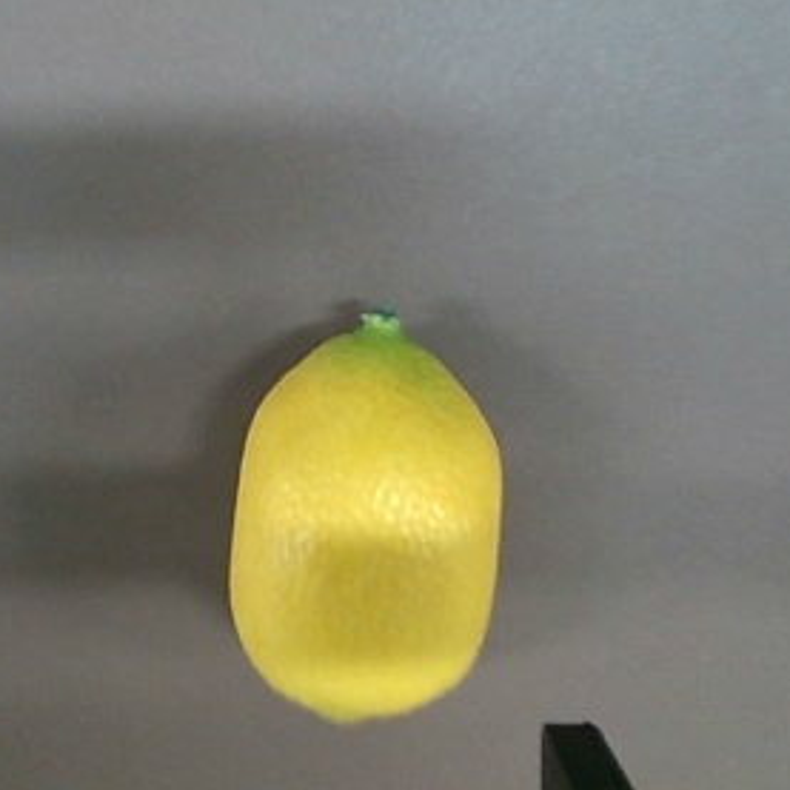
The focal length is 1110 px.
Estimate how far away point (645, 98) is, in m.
0.26
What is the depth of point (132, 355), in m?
0.29
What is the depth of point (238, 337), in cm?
28.5
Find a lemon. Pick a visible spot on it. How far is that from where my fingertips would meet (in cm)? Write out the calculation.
Where the fingertips would meet: at (219, 742), depth ≈ 16.4 cm
Lemon: at (369, 520), depth ≈ 23.3 cm
Forward = object depth - fingertip depth = 23.3 - 16.4 = 6.9 cm
Right of the fingertips ≈ 2.7 cm
Down from the fingertips ≈ -2.2 cm
Distance = sqrt(forward^2 + right^2 + down^2) = sqrt(6.9^2 + 2.7^2 + (-2.2)^2) = 7.7 cm
